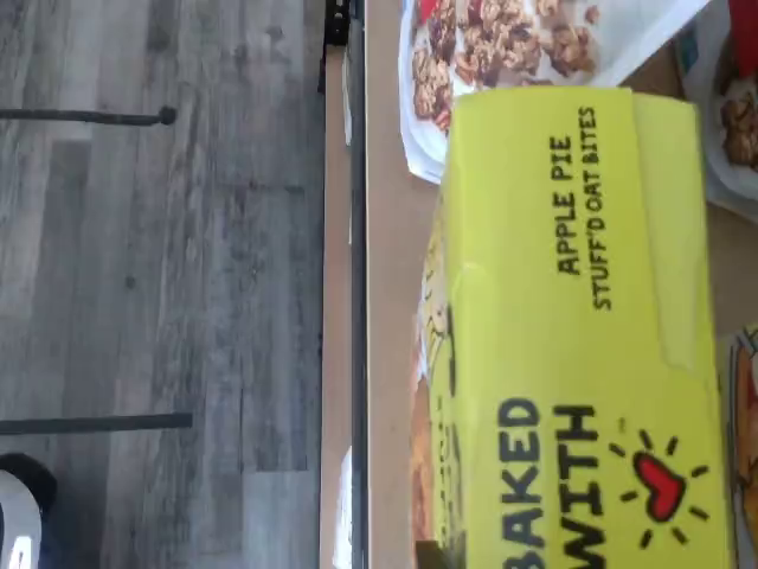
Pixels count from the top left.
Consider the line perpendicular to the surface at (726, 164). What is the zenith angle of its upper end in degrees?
Roughly 76 degrees.
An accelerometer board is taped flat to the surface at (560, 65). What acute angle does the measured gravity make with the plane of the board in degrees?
Roughly 1 degree.
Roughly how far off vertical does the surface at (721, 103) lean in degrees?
Roughly 5 degrees.
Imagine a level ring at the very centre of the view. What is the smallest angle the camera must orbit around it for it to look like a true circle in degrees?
Roughly 23 degrees.
